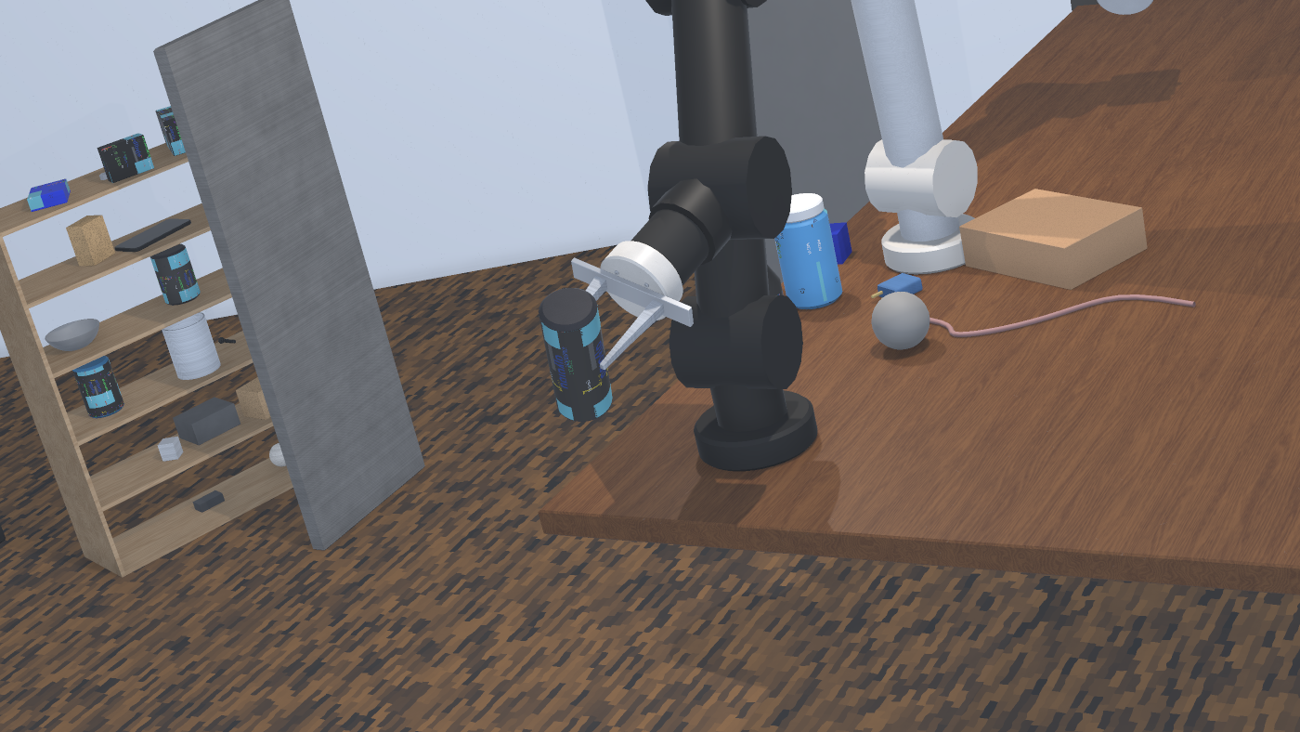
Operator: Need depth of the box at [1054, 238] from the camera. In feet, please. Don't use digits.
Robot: Eight feet.
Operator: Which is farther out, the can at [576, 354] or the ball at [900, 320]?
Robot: The ball.
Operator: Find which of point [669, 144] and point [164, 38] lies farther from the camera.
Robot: Point [164, 38].
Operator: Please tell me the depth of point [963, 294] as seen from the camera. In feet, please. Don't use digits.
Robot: Eight feet.
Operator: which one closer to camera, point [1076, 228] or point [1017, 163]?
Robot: Point [1076, 228].
